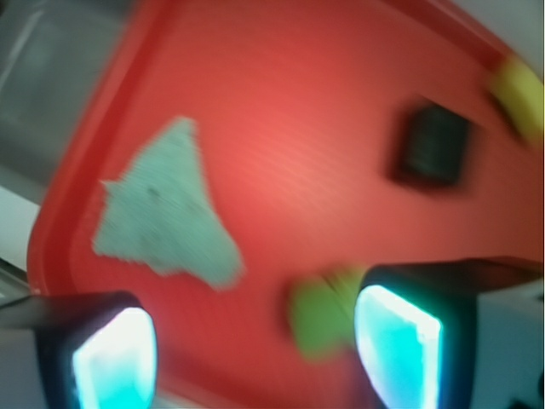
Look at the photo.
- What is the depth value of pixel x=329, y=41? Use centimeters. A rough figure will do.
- Somewhere near 19 centimeters.
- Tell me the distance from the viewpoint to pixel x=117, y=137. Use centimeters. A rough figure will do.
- Its depth is about 18 centimeters.
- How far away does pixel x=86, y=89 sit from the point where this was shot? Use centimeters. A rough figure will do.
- Around 19 centimeters.
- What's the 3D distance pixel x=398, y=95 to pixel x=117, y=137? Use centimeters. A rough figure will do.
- Best guess: 20 centimeters.
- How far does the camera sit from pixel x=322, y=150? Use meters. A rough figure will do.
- Roughly 0.19 meters.
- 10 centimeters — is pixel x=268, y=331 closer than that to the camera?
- No
